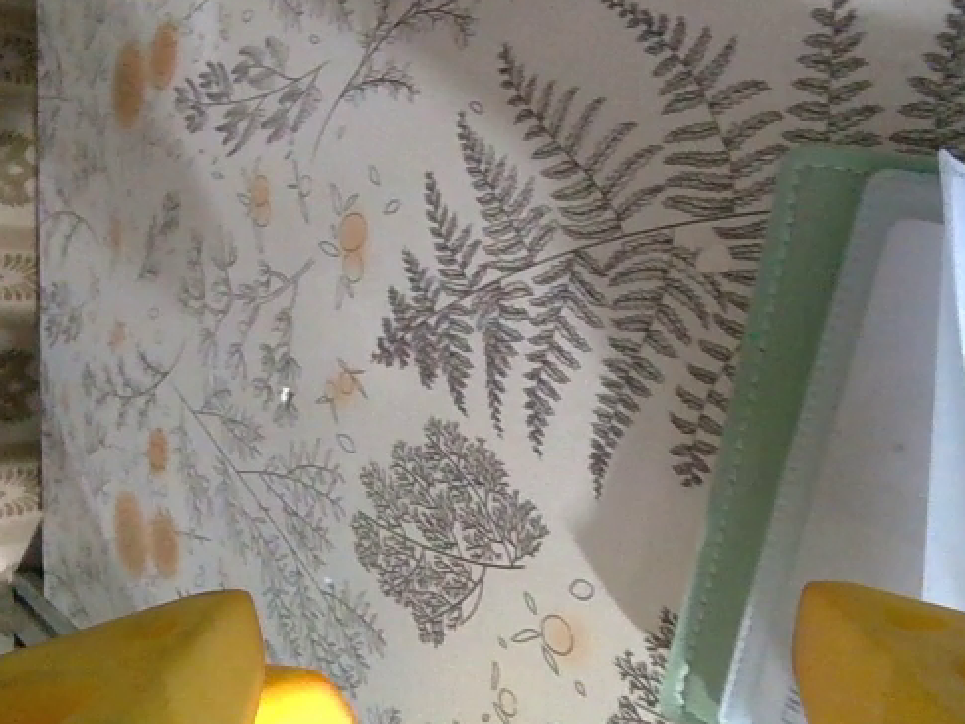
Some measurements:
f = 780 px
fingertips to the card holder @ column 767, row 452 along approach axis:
4.1 centimeters
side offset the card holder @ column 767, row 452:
4.1 centimeters to the right
